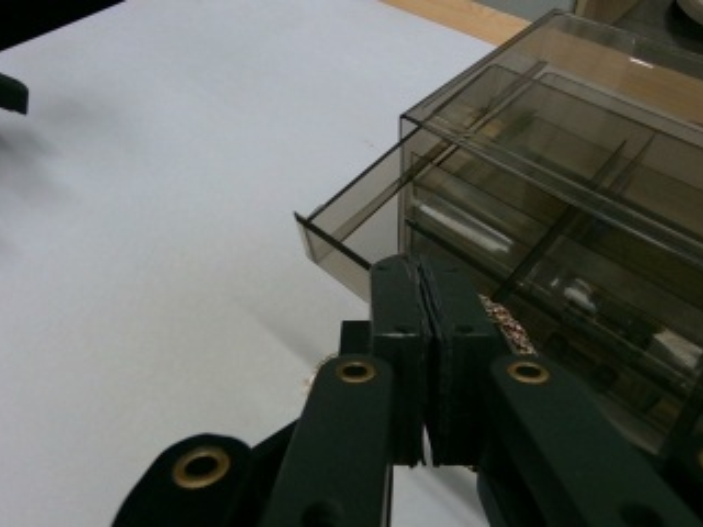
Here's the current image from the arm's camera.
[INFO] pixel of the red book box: No red book box visible.
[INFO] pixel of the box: (611, 207)
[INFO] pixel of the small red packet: Not in frame.
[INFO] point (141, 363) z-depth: 26 cm.
